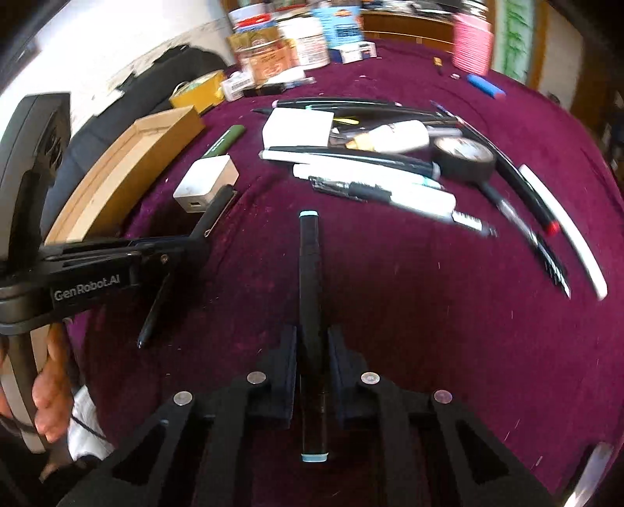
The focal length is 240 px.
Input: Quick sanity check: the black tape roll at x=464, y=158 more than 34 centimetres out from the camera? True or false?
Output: false
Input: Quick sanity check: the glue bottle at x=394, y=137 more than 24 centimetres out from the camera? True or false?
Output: false
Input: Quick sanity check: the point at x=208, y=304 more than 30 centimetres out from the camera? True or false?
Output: false
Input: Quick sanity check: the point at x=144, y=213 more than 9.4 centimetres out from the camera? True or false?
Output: true
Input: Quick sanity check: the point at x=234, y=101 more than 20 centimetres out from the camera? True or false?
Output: true
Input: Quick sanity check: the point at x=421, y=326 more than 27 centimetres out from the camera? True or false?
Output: false
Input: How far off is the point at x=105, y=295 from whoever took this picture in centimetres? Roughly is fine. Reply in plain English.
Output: The range from the camera to the point at x=105, y=295 is 7 centimetres.
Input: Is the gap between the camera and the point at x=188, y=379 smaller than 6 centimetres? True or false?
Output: false
